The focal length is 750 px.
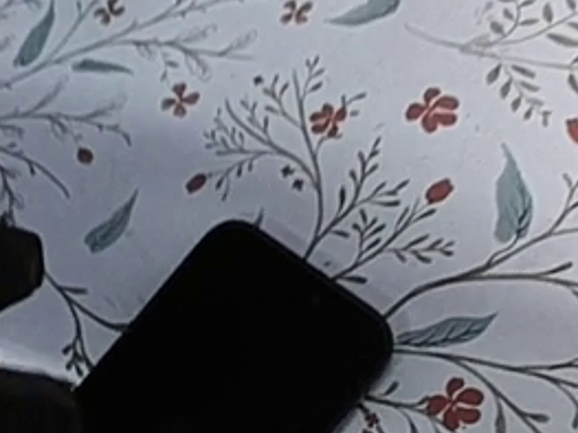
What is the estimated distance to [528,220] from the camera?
0.726 feet

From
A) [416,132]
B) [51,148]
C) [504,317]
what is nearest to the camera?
[504,317]

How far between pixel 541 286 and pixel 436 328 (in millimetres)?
34

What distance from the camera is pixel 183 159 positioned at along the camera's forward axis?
262mm

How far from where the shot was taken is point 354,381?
21.2 cm

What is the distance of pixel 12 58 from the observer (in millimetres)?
307

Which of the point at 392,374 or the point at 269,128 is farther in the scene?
the point at 269,128

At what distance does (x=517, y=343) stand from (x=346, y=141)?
0.286ft

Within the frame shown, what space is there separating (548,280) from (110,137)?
16.4cm

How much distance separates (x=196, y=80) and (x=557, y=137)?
0.131 m

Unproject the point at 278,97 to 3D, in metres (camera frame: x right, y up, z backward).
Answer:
(-0.004, 0.042, -0.262)

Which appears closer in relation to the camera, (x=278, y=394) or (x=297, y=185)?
(x=278, y=394)

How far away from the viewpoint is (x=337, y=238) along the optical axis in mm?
236

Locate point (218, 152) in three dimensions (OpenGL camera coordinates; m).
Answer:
(-0.024, 0.022, -0.260)

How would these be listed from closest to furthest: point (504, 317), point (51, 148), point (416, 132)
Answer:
1. point (504, 317)
2. point (416, 132)
3. point (51, 148)

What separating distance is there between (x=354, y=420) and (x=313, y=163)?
0.086m

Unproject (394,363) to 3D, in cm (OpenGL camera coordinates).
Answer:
(3.1, -4.3, -21.7)

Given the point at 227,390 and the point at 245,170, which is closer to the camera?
the point at 227,390

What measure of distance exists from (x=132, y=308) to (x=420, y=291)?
9.5 centimetres

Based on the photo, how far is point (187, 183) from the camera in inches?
10.19

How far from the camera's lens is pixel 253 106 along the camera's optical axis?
26.3cm

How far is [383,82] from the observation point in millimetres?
253

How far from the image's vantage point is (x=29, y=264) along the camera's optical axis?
188 millimetres
